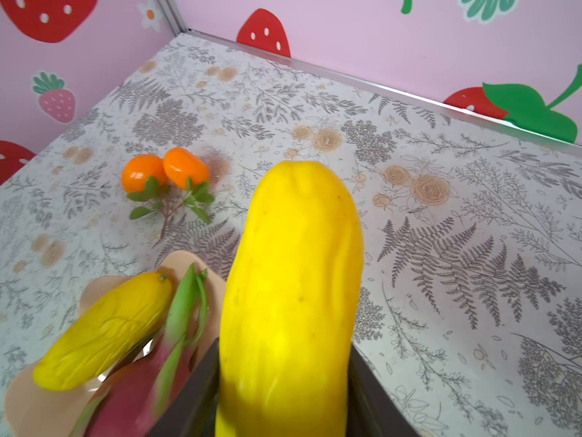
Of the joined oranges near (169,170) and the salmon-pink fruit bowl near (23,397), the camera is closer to the salmon-pink fruit bowl.
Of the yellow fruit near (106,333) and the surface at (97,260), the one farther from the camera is the surface at (97,260).
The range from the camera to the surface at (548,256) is 0.249 m.
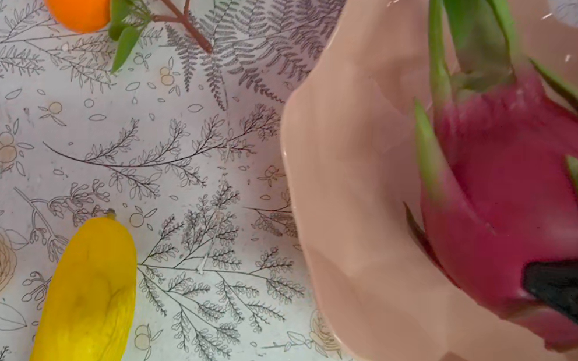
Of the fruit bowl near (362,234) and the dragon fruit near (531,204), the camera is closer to the dragon fruit.
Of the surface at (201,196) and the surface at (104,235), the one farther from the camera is the surface at (201,196).
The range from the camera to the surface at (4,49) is 0.219 m.
